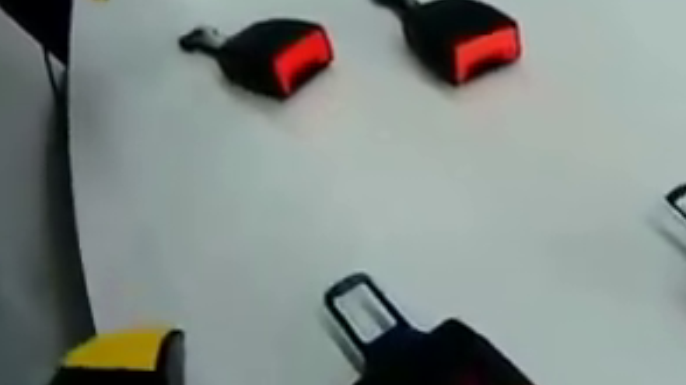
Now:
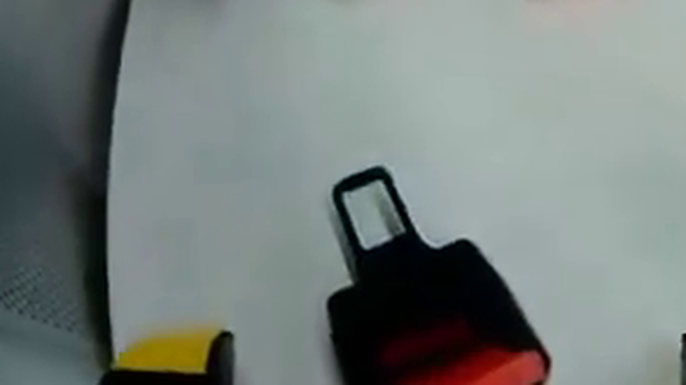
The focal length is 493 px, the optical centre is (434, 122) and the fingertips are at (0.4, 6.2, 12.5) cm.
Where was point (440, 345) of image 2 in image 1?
out of view
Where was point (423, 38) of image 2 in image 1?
[364, 150]
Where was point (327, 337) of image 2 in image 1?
out of view
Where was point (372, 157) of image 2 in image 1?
[348, 265]
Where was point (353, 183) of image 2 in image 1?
[340, 289]
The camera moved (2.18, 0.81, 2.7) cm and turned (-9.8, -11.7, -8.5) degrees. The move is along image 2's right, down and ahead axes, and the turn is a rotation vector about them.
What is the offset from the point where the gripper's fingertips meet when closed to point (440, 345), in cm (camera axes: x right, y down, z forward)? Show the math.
Same point in image 1: out of view, so can't triangulate
Depth by eye ≈ 11.0 cm
Right of the camera ≈ 0.1 cm
Down from the camera ≈ 5.4 cm
Offset = (right, down, depth) - fingertips = (0.1, 5.4, 11.0) - (0.4, 6.2, 12.5) = (-0.3, -0.8, -1.5) cm
Would closing now pinch that exact spot? yes
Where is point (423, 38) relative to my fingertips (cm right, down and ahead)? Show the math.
Same point in image 1: (364, 150)
Lens distortion: small
With the camera's turn undone = (364, 150) rotated by (9.8, 11.7, 8.5) degrees = (468, 62)
Shift in x = 468 - 423 = 45 px
Pixels from centre = 468 - 434 = 34 px
Depth = (focal length · move right - pixels from centre · move ahead) / shift = (493 · 2.18 - 34 · 2.7) / 45 = (1074.74 - 91.8) / 45 = 982.94 / 45 = 21.8 cm
Right of the camera = (x - centre x) · depth / focal length = (423 - 434) · 21.8 / 493 = -0.5 cm
Down from the camera = (y - centre y) · depth / focal length = (38 - 122) · 21.8 / 493 = -3.7 cm
Offset = (right, down, depth) - fingertips = (-0.5, -3.7, 21.8) - (0.4, 6.2, 12.5) = (-0.9, -9.9, 9.3) cm
Would closing now pinch that exact spot? no
